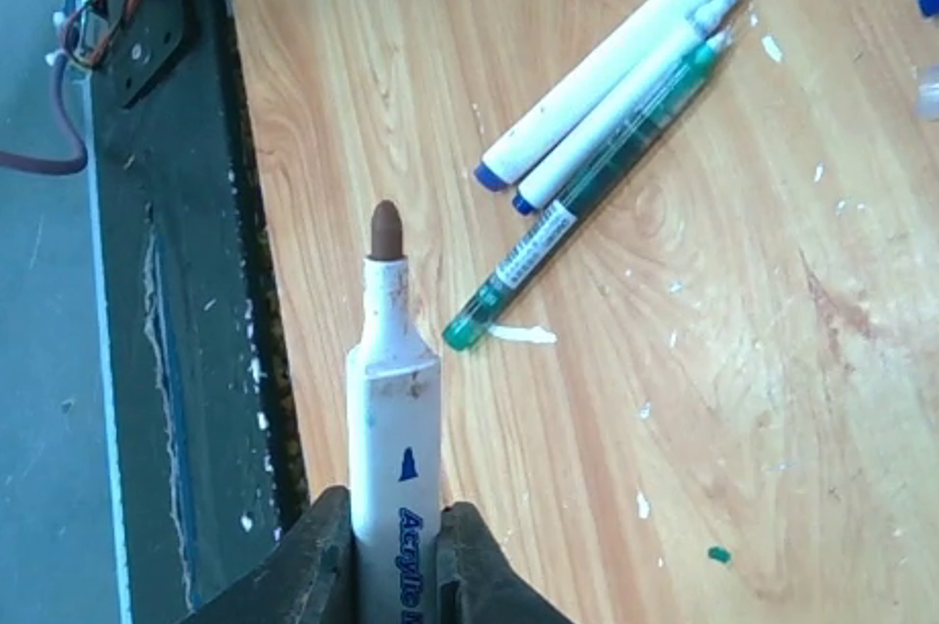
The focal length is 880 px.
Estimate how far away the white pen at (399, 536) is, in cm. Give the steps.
Real size ≈ 1.1 cm
Edges: (355, 538), (437, 536)
Size in the image = √((437 - 355)² + (538 - 536)²) = 82 px
Distance from the camera = focal length · real size / size in the image = 880 · 1.1 / 82 = 11.8 cm
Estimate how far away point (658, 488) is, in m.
0.238
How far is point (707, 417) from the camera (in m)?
0.230
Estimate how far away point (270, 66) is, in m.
0.391
